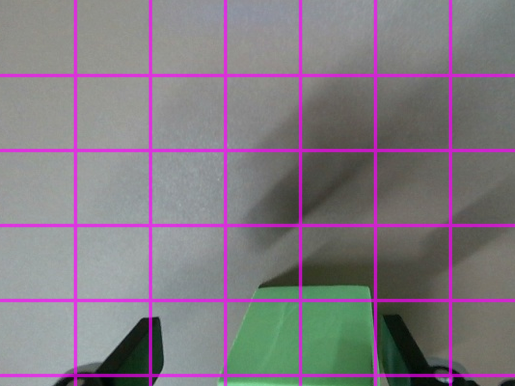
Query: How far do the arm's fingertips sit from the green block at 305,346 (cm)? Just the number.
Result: 1.9
